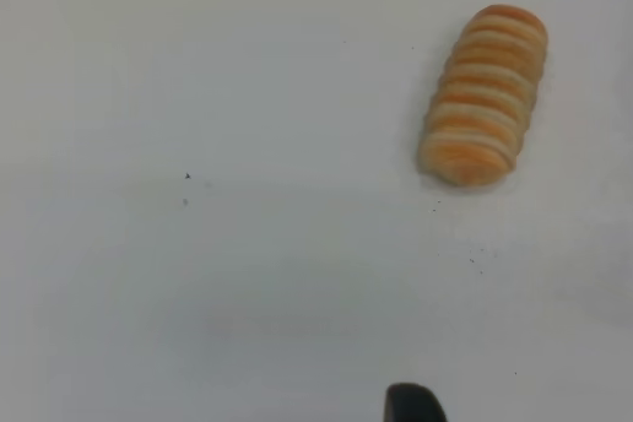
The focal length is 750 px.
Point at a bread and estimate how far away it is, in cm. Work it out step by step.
Pixel: (483, 96)
Edges: (439, 80), (532, 111)
Apparent size = sqrt((532 - 439)^2 + (111 - 80)^2) = 98 px
Physical size: about 6.5 cm
Distance = focal length * physical size / apparent size = 750 * 6.5 / 98 = 49.7 cm
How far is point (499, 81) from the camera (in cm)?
50.3
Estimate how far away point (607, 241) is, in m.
0.490
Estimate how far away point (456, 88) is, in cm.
50.7
